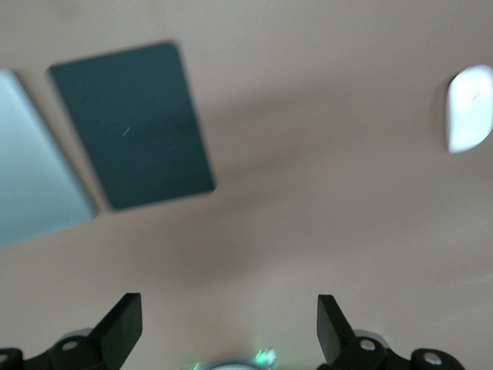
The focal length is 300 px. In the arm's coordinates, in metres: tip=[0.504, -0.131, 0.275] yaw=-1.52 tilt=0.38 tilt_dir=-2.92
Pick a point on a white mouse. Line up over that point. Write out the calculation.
White mouse: at (470, 99)
Spot straight below the gripper: (226, 143)
Gap right in the picture ≈ 0.340 m
Gap up in the picture ≈ 0.051 m
Picture right, in the arm's axes = (cos(yaw), sin(yaw)) = (cos(-1.52), sin(-1.52)) = (0.051, -0.999)
Picture up, in the arm's axes = (-sin(yaw), cos(yaw)) = (0.999, 0.051)
Move = gap right · picture right + gap up · picture up = 0.340 · (0.051, -0.999) + 0.051 · (0.999, 0.051) = (0.068, -0.337) m
Goal = tip + move = (0.504, -0.131) + (0.068, -0.337) = (0.572, -0.468) m
Length of the move = √(0.068² + (-0.337)²) = 0.344 m
Lined up before moving (within 0.02 m)? 0.344 ≥ 0.02, so no
